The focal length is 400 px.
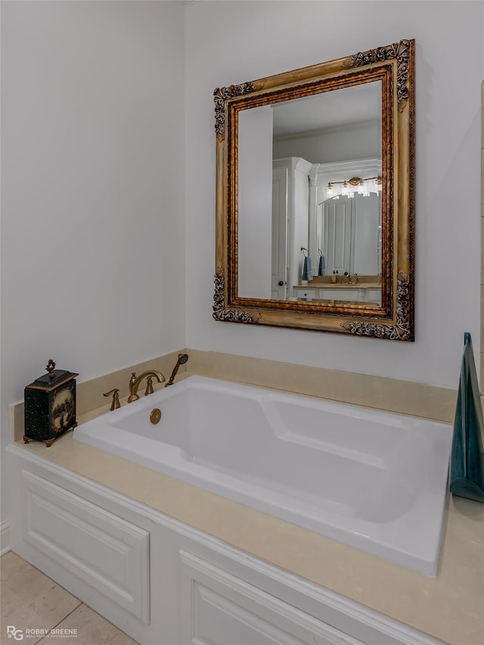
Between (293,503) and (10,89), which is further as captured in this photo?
(10,89)

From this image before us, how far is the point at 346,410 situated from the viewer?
1.81 metres

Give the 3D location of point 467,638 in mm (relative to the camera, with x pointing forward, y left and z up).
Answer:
(768, -436, -610)

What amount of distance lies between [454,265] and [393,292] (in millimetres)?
255

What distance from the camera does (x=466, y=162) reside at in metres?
1.58

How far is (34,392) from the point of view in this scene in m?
1.55

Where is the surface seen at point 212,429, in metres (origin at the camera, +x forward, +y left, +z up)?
(2.11, 0.15, -0.57)

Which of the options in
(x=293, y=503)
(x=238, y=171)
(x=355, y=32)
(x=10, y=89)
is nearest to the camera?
(x=293, y=503)

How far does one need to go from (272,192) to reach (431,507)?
157cm

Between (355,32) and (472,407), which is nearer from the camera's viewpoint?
(472,407)

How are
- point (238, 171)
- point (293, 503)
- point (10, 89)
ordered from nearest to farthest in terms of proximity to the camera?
point (293, 503), point (10, 89), point (238, 171)

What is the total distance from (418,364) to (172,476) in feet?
3.76

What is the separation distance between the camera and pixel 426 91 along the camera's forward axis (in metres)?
1.64

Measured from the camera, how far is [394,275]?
5.71 ft

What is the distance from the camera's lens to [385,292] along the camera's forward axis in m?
1.77

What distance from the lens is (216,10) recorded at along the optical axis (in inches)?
85.6

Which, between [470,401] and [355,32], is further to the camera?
[355,32]

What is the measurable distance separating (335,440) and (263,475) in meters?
0.40

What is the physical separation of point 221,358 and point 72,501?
114 cm

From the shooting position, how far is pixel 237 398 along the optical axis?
2072mm

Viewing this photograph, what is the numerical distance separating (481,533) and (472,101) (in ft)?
5.03

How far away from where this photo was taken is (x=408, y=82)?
5.37 feet

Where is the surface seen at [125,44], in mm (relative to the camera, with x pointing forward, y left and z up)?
(1944, 571, 1360)
